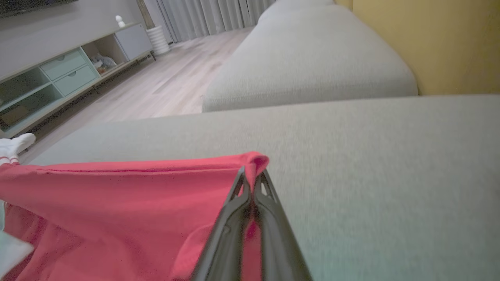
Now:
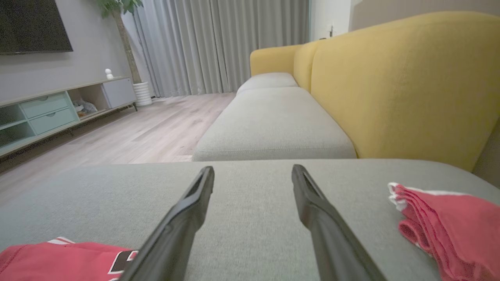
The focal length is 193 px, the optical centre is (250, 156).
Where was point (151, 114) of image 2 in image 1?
[170, 62]
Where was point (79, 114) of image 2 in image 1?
[100, 71]
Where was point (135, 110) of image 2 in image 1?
[154, 60]
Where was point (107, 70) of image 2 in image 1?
[117, 17]
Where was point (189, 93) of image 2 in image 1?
[207, 33]
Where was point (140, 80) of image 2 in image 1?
[153, 25]
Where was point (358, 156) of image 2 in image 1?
[419, 92]
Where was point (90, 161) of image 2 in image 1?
[116, 118]
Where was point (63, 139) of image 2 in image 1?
[91, 98]
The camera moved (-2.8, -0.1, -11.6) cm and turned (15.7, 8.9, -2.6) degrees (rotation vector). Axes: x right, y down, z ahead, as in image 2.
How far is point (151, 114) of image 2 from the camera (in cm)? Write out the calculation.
Match in image 1: (170, 62)
Lens distortion: small
Without the rotation = (170, 62) rotated by (-15.7, -8.9, 2.6) degrees = (145, 113)
Shift in x = 145 - 151 = -6 px, too small to triangulate
Estimated depth ≈ 261.9 cm
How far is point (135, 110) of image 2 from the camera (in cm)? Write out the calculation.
Match in image 1: (154, 60)
Lens distortion: small
Without the rotation = (154, 60) rotated by (-15.7, -8.9, 2.6) degrees = (128, 109)
Shift in x = 128 - 135 = -7 px, too small to triangulate
Estimated depth ≈ 292.8 cm
